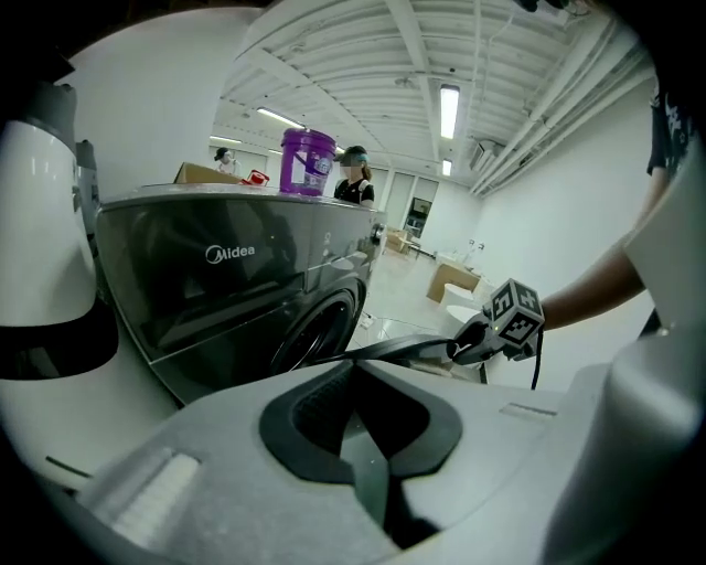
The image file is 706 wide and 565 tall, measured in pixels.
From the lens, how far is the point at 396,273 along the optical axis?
3.31 metres

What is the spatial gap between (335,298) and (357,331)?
1.33 meters

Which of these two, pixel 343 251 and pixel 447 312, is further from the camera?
pixel 447 312

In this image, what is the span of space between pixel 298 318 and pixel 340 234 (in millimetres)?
156

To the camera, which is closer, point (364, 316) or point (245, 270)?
point (245, 270)

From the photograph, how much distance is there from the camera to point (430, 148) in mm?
2872

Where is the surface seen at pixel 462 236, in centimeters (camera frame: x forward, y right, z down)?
(420.6, 322.2, -127.5)

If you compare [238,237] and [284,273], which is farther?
[284,273]

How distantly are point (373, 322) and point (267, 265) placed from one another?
1.72m

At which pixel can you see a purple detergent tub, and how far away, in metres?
(307, 160), 0.377 metres

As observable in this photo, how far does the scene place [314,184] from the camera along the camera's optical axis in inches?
16.82

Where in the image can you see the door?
[387, 348]

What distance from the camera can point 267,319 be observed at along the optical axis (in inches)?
7.88

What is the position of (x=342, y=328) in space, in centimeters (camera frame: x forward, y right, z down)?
(58.7, -3.0, 17.1)

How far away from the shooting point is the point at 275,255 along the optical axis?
17.2cm

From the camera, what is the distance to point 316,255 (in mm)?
232

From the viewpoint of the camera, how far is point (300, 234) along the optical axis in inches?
7.54

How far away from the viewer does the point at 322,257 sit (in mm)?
248

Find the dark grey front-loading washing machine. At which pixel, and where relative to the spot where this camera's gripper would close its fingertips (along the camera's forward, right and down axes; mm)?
(221,297), offset (25, -131, -38)

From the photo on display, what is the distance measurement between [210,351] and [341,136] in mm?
5114
